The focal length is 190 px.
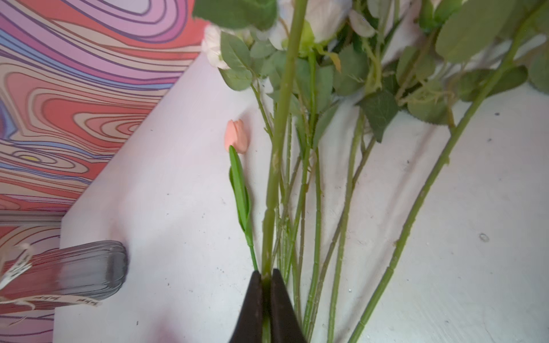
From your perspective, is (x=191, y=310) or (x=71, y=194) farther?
(x=71, y=194)

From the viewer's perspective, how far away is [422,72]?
0.170 m

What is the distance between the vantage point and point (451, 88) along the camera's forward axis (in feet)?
0.543

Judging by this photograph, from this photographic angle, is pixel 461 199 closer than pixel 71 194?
Yes

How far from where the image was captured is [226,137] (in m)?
0.270

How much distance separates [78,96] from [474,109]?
2.133 feet

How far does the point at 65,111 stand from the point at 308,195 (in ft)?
1.868

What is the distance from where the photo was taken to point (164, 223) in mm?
356

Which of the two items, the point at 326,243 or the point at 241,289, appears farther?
the point at 241,289

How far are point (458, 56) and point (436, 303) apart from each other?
182 millimetres

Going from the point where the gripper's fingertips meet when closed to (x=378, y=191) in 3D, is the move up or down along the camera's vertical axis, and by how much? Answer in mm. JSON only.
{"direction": "up", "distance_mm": 32}

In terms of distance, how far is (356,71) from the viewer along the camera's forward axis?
0.193 metres

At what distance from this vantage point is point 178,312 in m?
0.295

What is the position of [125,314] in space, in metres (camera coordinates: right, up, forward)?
(-0.262, -0.257, 0.366)

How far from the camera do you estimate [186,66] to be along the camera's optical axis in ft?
1.474

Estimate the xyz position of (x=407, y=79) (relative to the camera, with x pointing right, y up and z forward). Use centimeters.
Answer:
(12.9, 7.7, 17.2)

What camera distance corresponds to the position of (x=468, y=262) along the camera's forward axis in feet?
0.487

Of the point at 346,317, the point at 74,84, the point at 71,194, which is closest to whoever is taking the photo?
the point at 346,317

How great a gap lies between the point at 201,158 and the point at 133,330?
31.5 cm

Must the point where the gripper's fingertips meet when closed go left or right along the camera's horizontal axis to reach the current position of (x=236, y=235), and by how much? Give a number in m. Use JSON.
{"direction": "left", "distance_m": 0.035}

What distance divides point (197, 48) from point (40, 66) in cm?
29.1

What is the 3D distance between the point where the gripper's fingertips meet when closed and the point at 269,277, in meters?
0.011

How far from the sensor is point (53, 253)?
12.92 inches

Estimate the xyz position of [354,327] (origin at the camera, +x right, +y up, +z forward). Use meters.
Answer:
(0.085, -0.136, 0.178)

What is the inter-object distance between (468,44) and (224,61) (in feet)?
0.841

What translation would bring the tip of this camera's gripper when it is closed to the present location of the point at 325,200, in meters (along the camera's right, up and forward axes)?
(0.071, 0.020, 0.118)

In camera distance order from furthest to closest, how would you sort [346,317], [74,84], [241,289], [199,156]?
[74,84]
[199,156]
[241,289]
[346,317]
